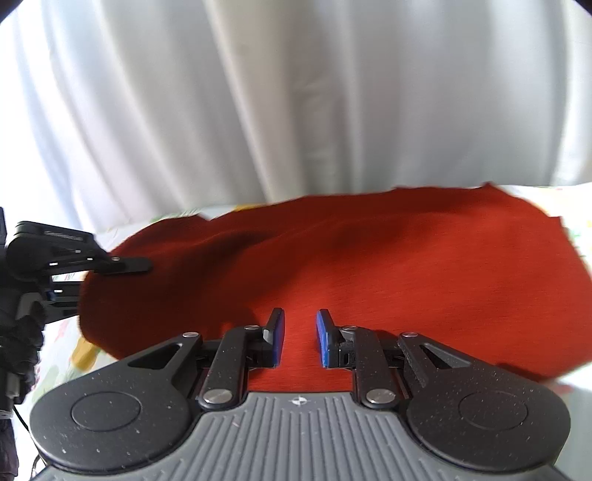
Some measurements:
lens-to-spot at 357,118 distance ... 32 cm
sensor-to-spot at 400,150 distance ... 34 cm
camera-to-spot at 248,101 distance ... 30 cm
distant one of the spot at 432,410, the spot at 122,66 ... the spot at 122,66
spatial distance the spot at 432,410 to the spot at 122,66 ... 47 cm
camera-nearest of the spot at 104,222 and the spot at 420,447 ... the spot at 420,447
